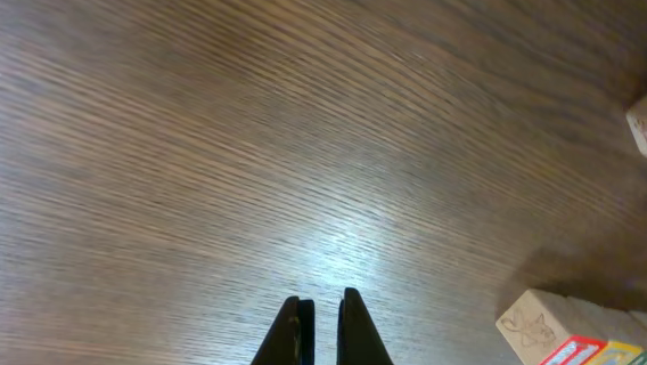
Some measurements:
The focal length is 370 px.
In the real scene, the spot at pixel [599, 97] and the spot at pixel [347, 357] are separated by 143 millimetres, point to point.
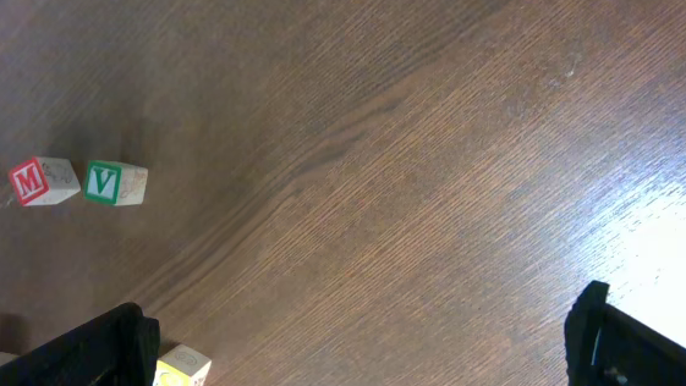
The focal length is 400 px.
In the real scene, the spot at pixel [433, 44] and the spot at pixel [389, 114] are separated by 58 millimetres, point to point.
